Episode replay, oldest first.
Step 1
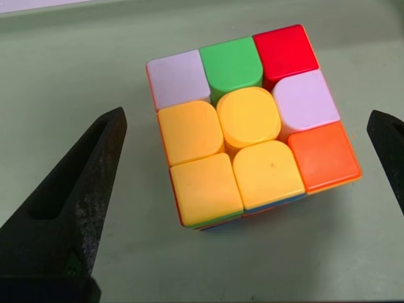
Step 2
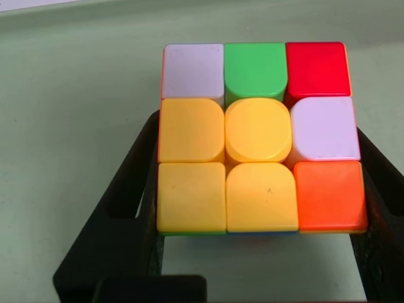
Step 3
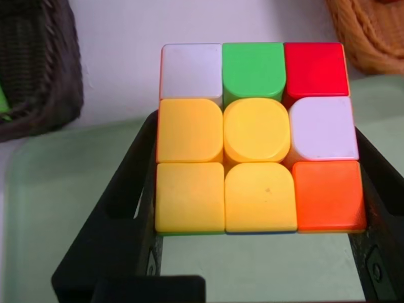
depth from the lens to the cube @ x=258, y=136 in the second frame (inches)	3.8
